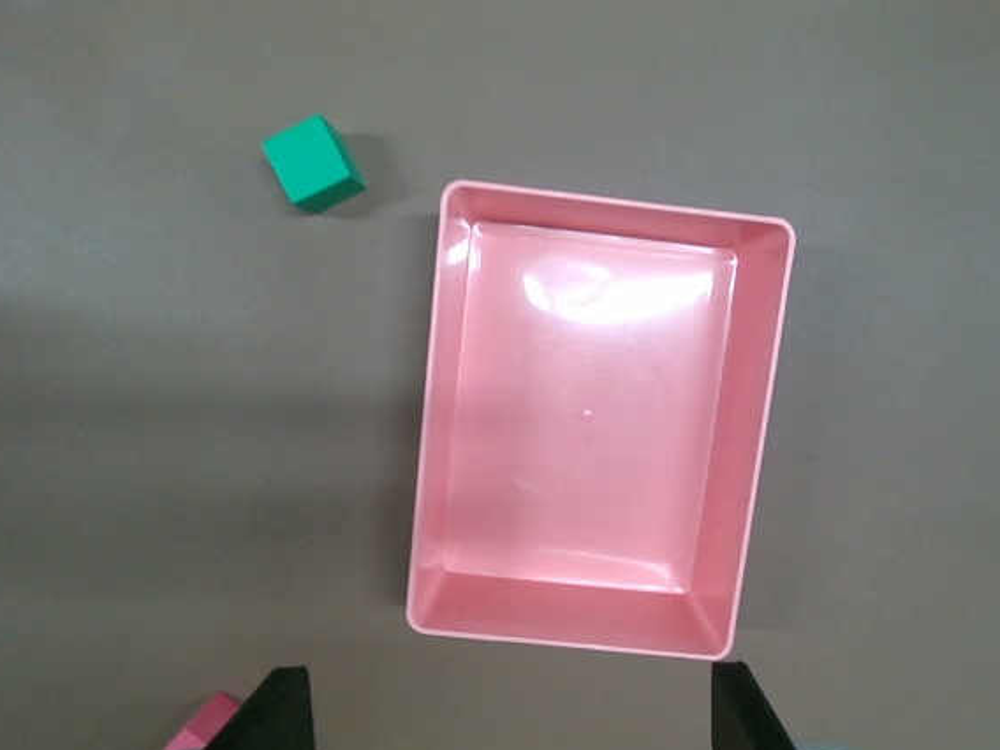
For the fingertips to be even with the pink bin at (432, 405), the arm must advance 33 centimetres.
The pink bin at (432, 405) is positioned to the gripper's left.
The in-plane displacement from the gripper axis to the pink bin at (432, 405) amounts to 8 centimetres left and 4 centimetres up.
